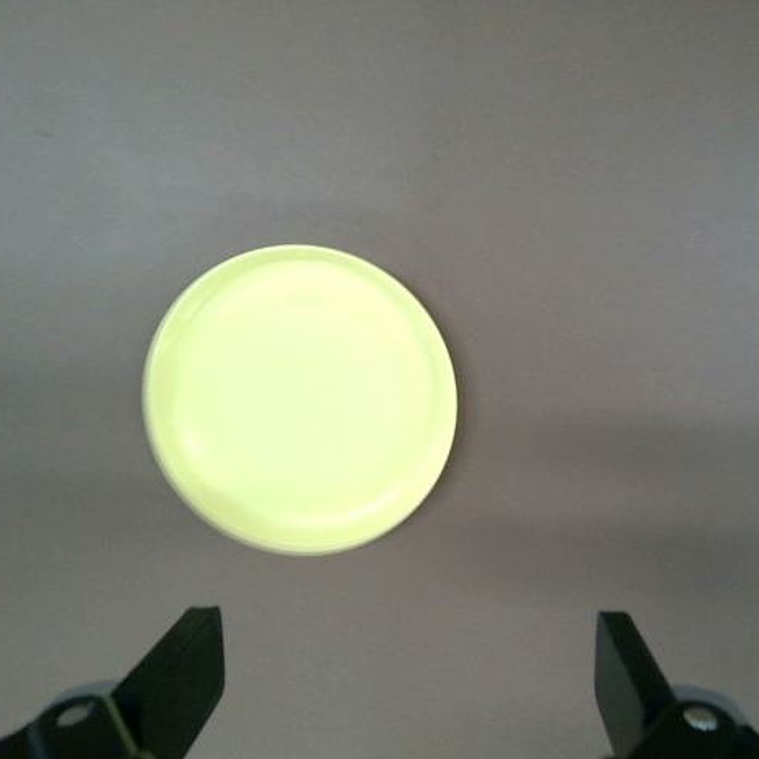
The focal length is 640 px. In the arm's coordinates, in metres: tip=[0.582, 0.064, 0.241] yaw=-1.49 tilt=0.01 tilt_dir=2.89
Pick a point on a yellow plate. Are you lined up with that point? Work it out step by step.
Yellow plate: at (302, 397)
Spot straight below the gripper: (438, 446)
Gap right in the picture ≈ -0.084 m
Gap up in the picture ≈ 0.030 m
Picture right, in the arm's axes = (cos(yaw), sin(yaw)) = (cos(-1.49), sin(-1.49)) = (0.081, -0.997)
Picture up, in the arm's axes = (-sin(yaw), cos(yaw)) = (0.997, 0.081)
Move = gap right * picture right + gap up * picture up = -0.084 * (0.081, -0.997) + 0.030 * (0.997, 0.081) = (0.023, 0.086) m
Target = tip + move = (0.582, 0.064) + (0.023, 0.086) = (0.605, 0.150) m
Length of the move = sqrt(0.023^2 + 0.086^2) = 0.089 m
Lined up (within 0.02 m)? 0.089 >= 0.02, so no
